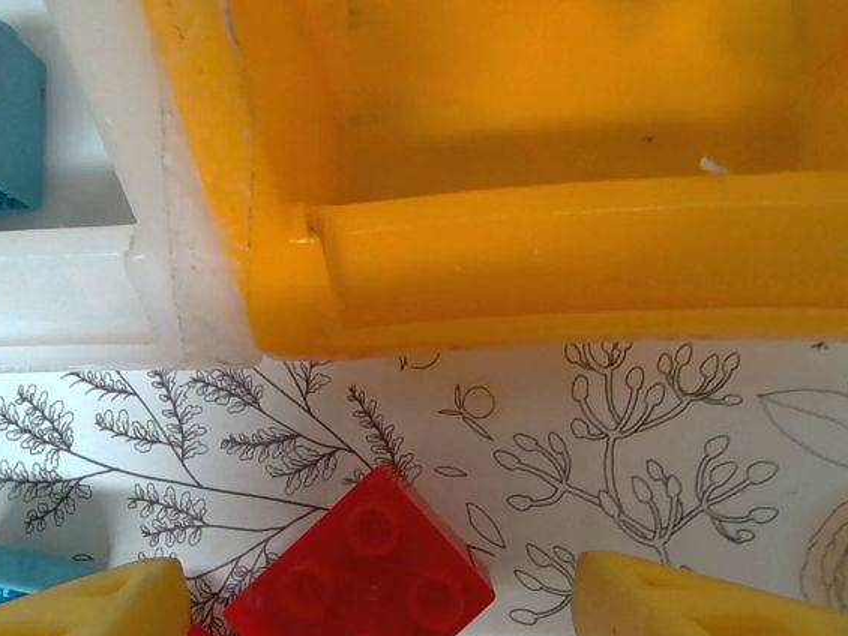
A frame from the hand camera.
lateral correction for the yellow-orange plastic bin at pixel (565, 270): right
the red four-stud plastic brick distance (gripper tips): 1.4 cm
fingertip plane to the yellow-orange plastic bin: 1.6 cm
